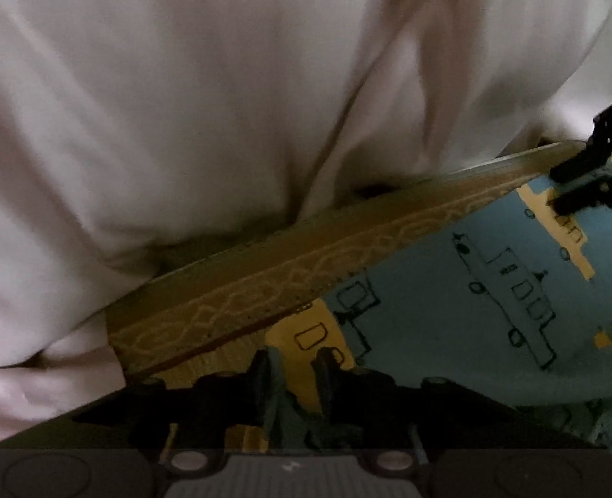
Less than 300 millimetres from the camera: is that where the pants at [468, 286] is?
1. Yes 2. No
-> 1
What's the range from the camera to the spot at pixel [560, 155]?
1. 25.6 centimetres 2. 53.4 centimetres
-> 1
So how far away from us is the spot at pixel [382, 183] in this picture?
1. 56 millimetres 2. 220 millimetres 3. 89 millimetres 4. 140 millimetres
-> 2
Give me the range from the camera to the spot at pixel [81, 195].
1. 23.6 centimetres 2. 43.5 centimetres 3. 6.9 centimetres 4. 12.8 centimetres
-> 4
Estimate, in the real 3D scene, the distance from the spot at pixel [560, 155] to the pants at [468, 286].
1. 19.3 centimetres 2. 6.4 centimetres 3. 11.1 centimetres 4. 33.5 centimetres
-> 1
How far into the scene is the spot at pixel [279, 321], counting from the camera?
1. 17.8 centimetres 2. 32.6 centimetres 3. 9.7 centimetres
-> 1
